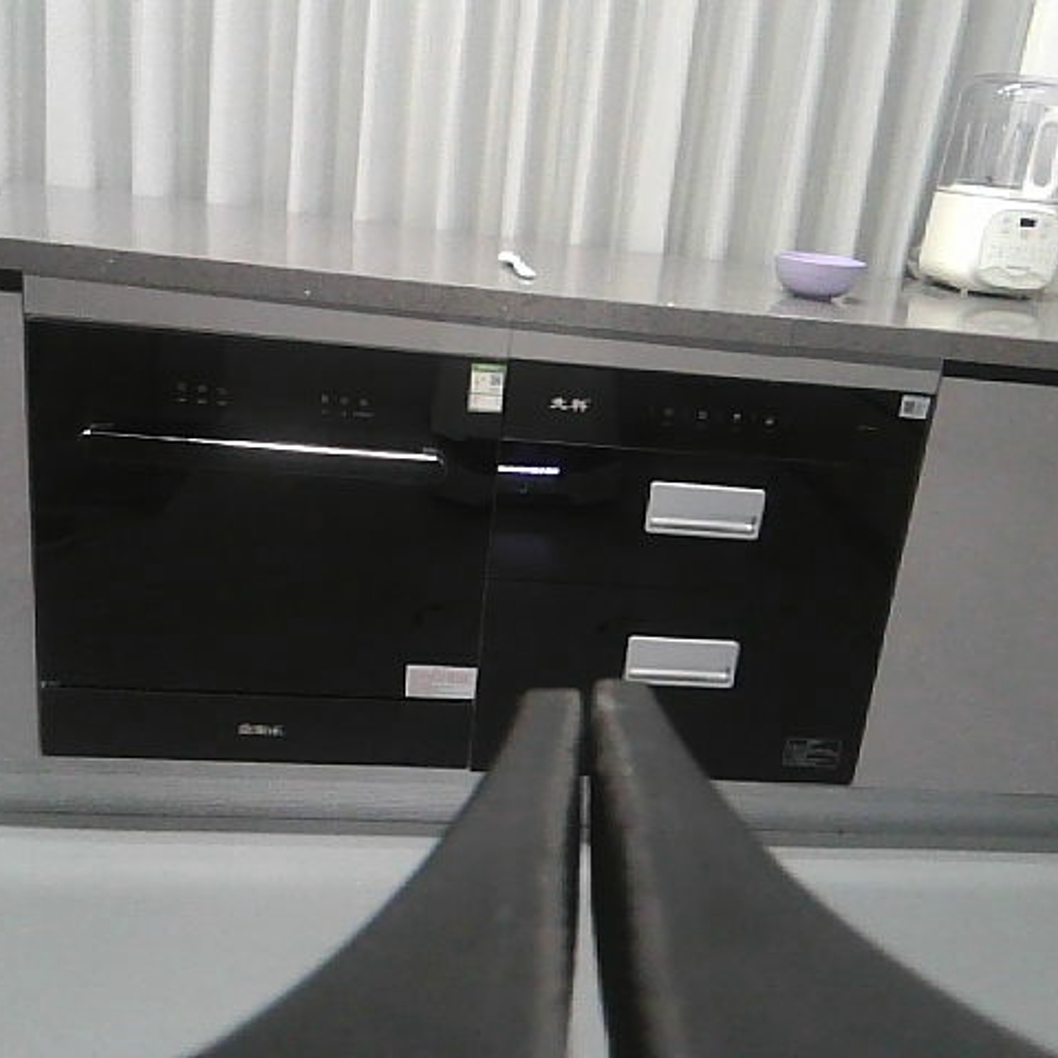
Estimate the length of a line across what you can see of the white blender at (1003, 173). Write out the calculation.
Actual size: about 35.5 cm
Opposite edges: (982, 289), (1021, 78)
Size in pixels = sqrt((1021 - 982)^2 + (289 - 78)^2) = 215 px
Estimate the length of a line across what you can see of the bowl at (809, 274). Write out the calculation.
Actual size: about 10.8 cm
Opposite edges: (777, 271), (854, 280)
Size in pixels = sqrt((854 - 777)^2 + (280 - 271)^2) = 78 px
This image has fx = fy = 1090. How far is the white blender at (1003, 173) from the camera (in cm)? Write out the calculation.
Depth = focal length * actual size / size in pixels = 1090 * 35.5 / 215 = 180.0 cm
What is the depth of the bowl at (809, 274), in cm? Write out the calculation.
Depth = focal length * actual size / size in pixels = 1090 * 10.8 / 78 = 150.9 cm
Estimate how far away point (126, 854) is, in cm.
151.0
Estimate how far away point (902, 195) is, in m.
2.020
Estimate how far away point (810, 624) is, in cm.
157.1
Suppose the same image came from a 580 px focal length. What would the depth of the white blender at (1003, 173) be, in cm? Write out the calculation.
Depth = focal length * actual size / size in pixels = 580 * 35.5 / 215 = 95.8 cm
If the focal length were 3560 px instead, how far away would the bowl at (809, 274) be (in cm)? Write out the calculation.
Depth = focal length * actual size / size in pixels = 3560 * 10.8 / 78 = 492.9 cm
